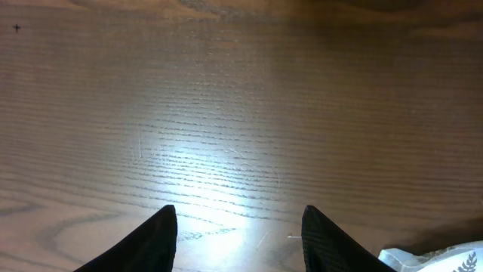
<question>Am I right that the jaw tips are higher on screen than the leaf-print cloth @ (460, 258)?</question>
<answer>yes</answer>
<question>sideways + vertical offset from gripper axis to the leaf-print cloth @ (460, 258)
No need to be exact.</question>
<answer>184 mm to the right and 106 mm down</answer>
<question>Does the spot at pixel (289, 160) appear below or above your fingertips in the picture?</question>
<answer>above</answer>
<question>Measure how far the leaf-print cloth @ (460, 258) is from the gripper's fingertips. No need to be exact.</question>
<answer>224 mm</answer>
